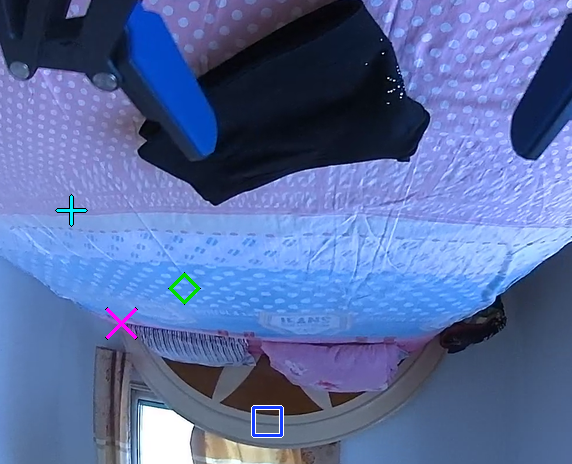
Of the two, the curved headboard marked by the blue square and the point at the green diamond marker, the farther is the curved headboard marked by the blue square.
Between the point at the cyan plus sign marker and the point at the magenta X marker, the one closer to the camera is the point at the cyan plus sign marker.
